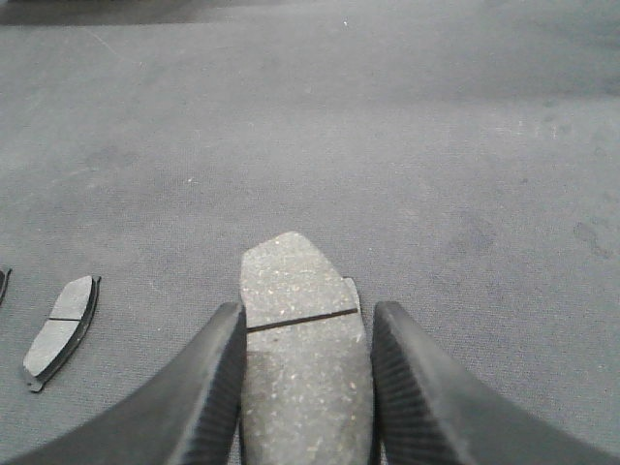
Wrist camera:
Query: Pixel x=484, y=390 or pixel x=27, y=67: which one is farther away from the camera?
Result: pixel x=27, y=67
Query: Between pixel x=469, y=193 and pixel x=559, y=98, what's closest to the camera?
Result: pixel x=469, y=193
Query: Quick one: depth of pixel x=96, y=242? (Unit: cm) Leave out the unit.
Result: 51
